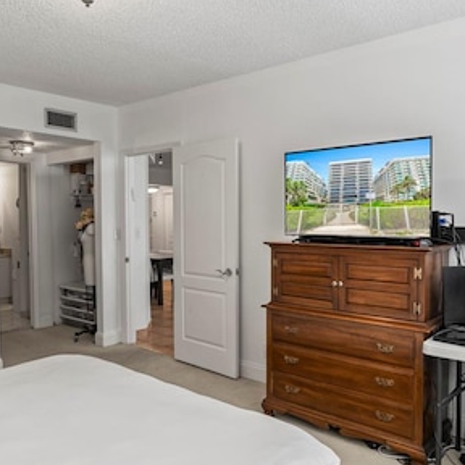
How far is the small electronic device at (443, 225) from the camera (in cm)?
287.7
